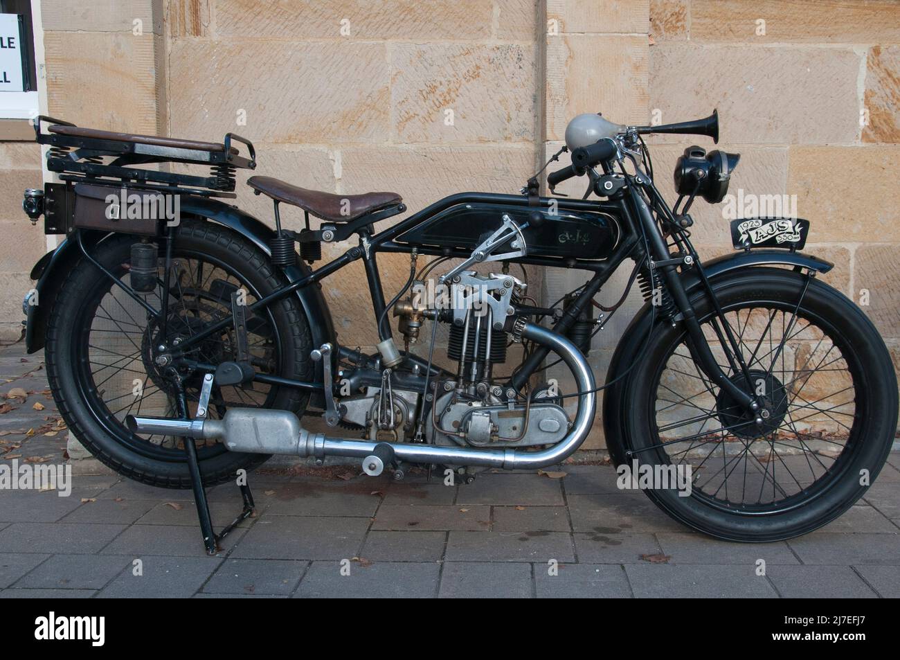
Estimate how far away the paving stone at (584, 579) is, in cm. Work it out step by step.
Opposite edges: (534, 580), (628, 581)
Physical span ≈ 31.4 cm
Span in pixels = sqrt((628 - 534)^2 + (581 - 580)^2) = 94 px
Focal length ≈ 850 px
Distance from the camera = focal length * physical span / span in pixels = 850 * 31.4 / 94 = 283.9 cm
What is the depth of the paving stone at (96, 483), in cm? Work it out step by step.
Opposite edges: (73, 483), (120, 483)
Physical span ≈ 21.8 cm
Span in pixels = 120 - 73 = 47 px
Distance from the camera = focal length * physical span / span in pixels = 850 * 21.8 / 47 = 394.3 cm
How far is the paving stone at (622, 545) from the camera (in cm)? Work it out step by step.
Opposite edges: (574, 544), (660, 546)
Physical span ≈ 31.5 cm
Span in pixels = sqrt((660 - 574)^2 + (546 - 544)^2) = 86 px
Distance from the camera = focal length * physical span / span in pixels = 850 * 31.5 / 86 = 311.3 cm
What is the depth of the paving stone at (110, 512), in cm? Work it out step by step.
Opposite edges: (69, 512), (146, 512)
Physical span ≈ 31.8 cm
Span in pixels = 146 - 69 = 77 px
Distance from the camera = focal length * physical span / span in pixels = 850 * 31.8 / 77 = 351.0 cm
